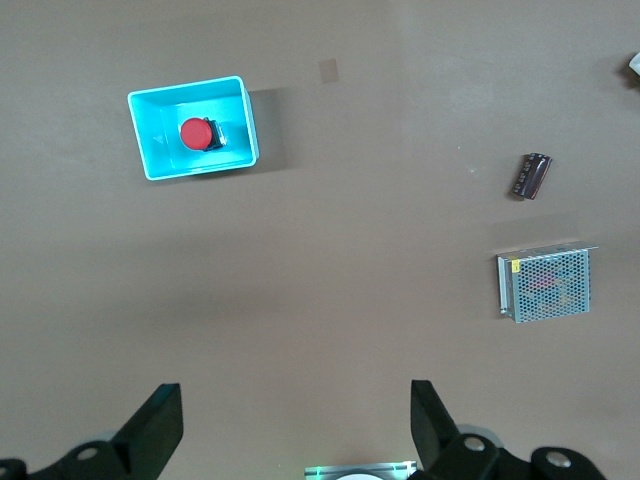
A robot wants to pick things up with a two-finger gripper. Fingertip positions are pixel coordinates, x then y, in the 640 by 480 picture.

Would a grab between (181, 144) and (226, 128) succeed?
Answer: Yes

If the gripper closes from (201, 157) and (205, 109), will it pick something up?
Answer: Yes

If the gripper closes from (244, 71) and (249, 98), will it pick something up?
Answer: No

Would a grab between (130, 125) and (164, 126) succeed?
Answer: Yes

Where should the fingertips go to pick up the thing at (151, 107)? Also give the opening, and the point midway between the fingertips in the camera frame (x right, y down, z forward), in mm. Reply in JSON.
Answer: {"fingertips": [[141, 83], [171, 109]], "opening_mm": 49, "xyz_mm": [-216, -192, 500]}

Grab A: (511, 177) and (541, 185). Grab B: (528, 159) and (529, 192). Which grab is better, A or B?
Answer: A

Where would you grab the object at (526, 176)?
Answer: [[510, 202], [550, 149]]

